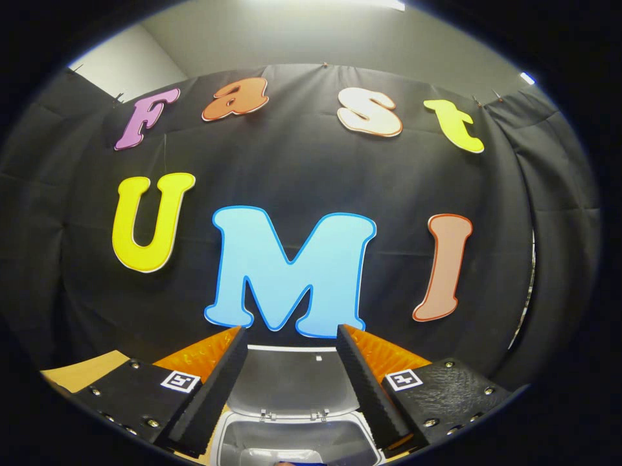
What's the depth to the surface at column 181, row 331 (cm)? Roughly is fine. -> 39 centimeters
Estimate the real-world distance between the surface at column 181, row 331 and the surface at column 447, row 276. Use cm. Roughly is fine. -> 67 centimeters
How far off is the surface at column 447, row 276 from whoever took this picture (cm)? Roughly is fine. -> 41 centimeters
